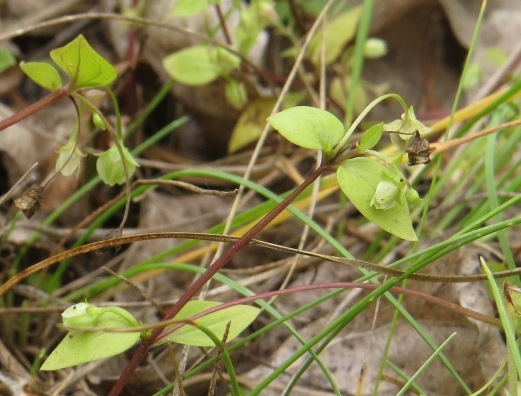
the depth at the broad oval leaf at 93,342?
112mm
Seen from the camera, which is farther off, pixel 348,334 or the small green leaf pair at 126,339?
pixel 348,334
Checking: how far is the green flower bud at 115,165 from my camera right now?
126mm
